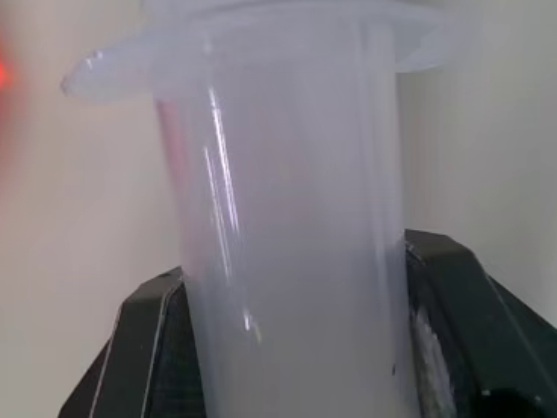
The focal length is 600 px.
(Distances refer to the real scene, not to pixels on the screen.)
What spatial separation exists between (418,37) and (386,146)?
20 mm

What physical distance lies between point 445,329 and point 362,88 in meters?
0.032

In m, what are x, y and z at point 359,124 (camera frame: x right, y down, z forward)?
(0.010, -0.011, 0.078)

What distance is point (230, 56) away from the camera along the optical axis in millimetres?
75

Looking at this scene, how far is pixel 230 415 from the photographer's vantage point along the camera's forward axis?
80 millimetres

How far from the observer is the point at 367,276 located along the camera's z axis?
0.079 metres

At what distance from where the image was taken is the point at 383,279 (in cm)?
8.0

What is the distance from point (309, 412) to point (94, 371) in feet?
0.097

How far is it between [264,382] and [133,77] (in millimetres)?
44

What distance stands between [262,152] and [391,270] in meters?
0.023

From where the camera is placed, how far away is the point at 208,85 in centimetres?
7.6

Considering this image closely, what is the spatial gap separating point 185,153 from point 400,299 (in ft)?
0.115

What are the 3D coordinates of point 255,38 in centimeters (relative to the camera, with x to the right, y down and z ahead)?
(-0.3, -2.1, 7.4)

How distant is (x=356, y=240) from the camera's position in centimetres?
7.8

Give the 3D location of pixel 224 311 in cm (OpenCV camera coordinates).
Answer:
(-0.7, 1.4, 7.9)

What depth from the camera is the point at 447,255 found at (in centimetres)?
7.9

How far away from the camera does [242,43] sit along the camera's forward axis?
7.4 cm

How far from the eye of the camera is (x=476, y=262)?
3.02 inches
